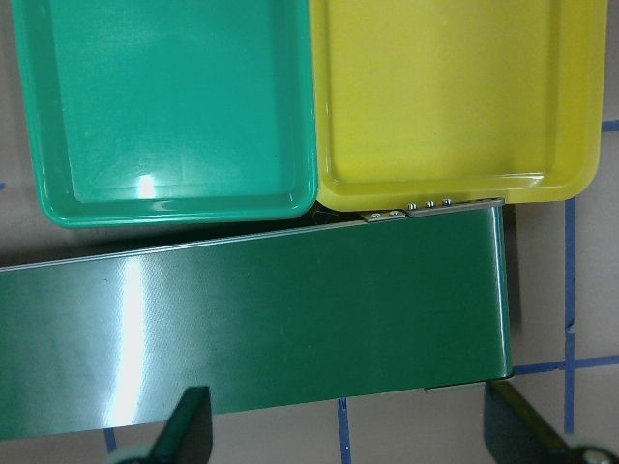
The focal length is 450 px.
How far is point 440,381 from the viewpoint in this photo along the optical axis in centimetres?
38.7

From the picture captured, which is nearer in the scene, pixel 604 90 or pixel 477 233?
pixel 477 233

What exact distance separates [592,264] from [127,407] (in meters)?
0.46

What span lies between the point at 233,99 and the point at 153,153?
0.09 meters

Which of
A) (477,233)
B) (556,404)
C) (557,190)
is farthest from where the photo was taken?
(556,404)

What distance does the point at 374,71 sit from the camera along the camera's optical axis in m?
0.41

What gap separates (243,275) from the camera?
37.3 centimetres

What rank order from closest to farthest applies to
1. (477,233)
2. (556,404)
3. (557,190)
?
(477,233) < (557,190) < (556,404)

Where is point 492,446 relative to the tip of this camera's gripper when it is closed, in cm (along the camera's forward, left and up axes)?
(-2.1, -4.5, -0.9)

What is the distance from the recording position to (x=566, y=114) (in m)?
0.41

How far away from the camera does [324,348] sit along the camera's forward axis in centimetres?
38.3

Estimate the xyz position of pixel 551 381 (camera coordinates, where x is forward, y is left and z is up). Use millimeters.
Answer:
(466, -250, -155)

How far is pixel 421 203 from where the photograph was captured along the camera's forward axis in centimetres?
40.4

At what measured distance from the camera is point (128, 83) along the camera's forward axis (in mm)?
407

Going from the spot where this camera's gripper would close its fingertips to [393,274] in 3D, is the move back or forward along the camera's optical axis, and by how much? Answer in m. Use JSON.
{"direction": "forward", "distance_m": 0.214}

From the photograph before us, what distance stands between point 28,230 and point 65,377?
0.15 meters

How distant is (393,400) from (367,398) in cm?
2.7

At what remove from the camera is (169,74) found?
406 millimetres

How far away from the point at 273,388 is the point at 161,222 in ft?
0.58

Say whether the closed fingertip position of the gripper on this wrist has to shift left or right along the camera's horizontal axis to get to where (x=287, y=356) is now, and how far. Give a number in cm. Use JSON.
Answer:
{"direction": "left", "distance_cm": 3.2}

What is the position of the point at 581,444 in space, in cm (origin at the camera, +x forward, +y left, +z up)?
(47.8, -28.9, -22.7)

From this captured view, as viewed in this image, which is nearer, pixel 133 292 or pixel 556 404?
pixel 133 292

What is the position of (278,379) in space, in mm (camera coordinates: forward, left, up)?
(387, 29, -127)

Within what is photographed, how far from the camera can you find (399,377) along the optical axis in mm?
387

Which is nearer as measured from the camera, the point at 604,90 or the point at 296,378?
the point at 296,378

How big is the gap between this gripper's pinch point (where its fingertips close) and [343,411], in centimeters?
33.3

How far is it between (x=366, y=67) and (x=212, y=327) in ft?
0.88
